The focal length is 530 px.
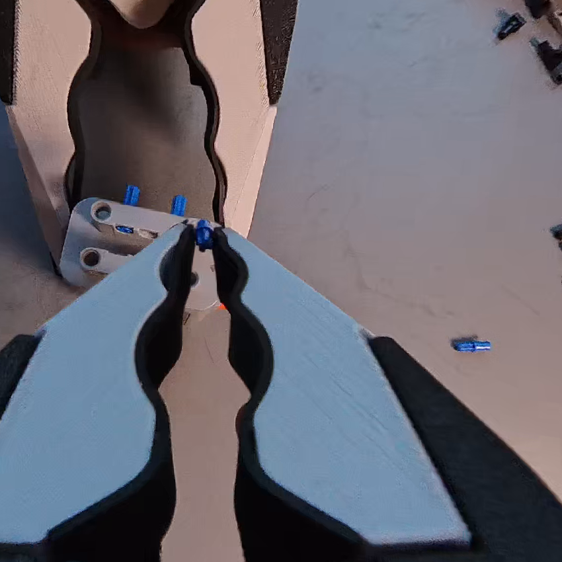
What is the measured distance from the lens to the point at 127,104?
26.6cm

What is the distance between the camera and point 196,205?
10.44 inches

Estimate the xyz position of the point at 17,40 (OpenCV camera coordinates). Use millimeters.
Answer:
(-86, -78, 163)

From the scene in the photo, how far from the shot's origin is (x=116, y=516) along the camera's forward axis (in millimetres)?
64

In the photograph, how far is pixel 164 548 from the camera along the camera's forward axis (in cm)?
23.3

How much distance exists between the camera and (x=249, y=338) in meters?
0.10

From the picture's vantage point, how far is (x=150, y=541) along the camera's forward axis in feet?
0.23

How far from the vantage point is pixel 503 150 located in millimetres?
311

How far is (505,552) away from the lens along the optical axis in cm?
6.7

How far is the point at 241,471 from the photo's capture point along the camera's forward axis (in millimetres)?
79
